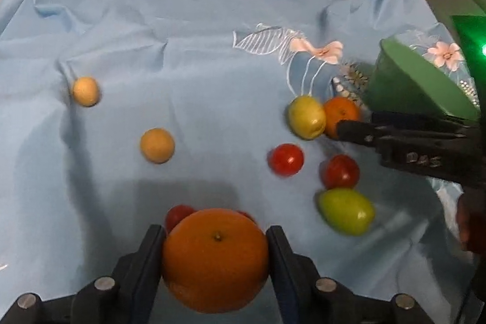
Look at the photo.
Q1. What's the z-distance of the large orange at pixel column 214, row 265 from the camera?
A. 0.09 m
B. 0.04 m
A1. A.

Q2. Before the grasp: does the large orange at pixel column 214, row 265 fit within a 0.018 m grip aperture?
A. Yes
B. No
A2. B.

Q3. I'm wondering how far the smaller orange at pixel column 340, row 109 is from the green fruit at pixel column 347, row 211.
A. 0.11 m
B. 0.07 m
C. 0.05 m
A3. A.

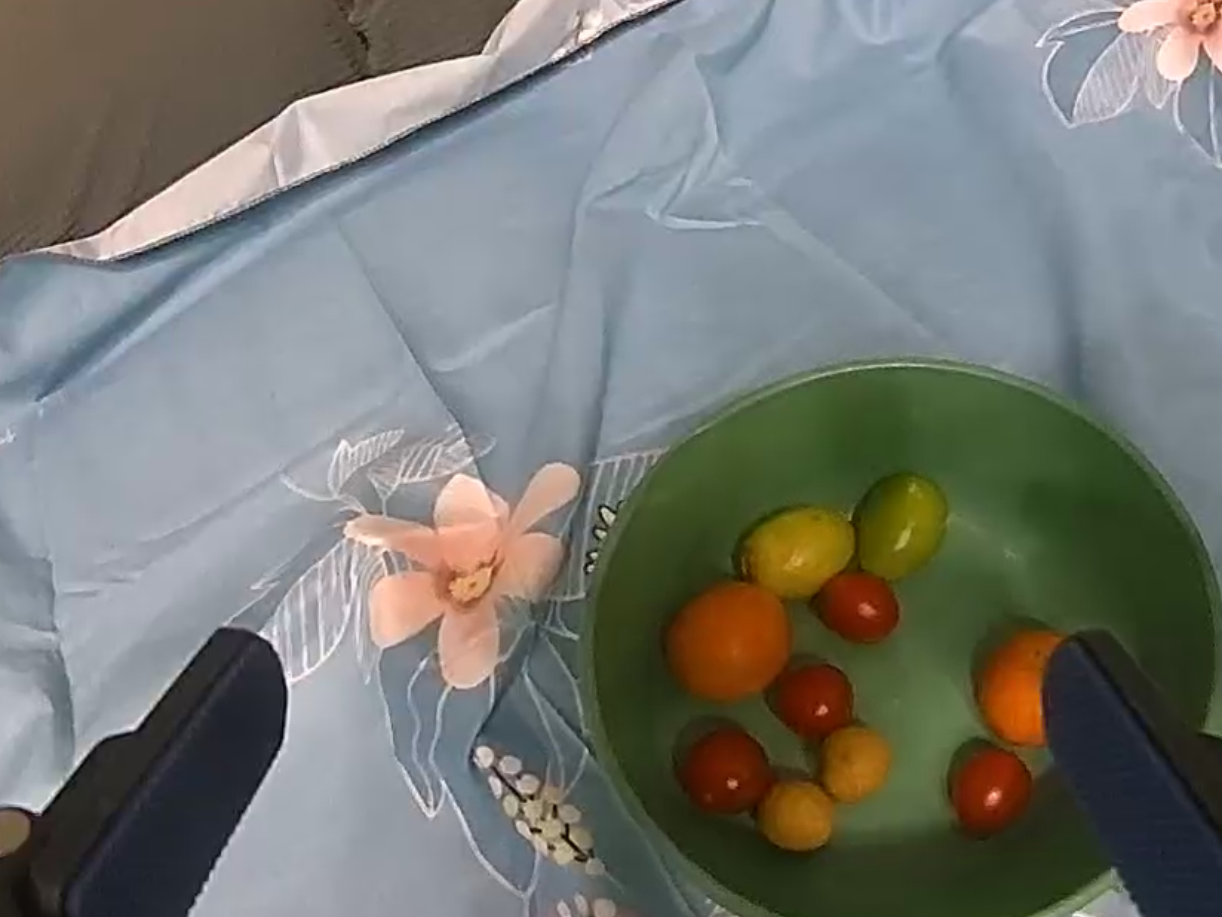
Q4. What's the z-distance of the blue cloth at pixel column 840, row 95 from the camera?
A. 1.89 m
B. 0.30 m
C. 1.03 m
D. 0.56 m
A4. D.

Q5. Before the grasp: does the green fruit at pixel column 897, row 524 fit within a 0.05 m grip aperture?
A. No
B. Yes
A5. B.

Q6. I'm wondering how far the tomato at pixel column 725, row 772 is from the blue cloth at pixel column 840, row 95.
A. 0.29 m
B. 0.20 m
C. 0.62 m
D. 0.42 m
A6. D.

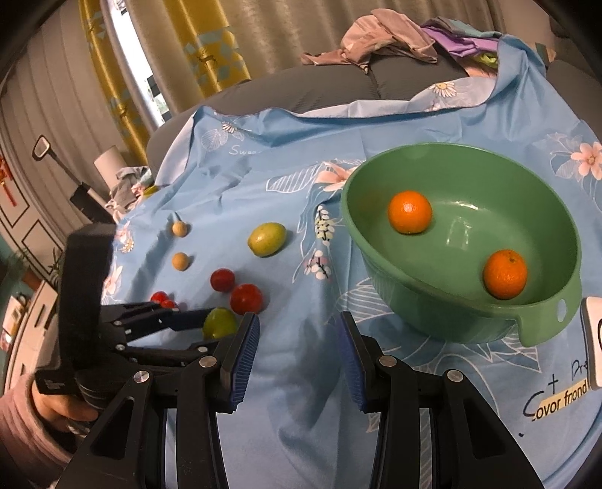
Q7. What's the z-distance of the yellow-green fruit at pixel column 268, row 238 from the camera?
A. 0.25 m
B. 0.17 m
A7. A.

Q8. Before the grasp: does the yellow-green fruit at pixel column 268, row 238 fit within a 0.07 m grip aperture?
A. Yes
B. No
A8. A.

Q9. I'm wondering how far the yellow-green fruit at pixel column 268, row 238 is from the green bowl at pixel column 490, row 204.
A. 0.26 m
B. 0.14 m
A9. A.

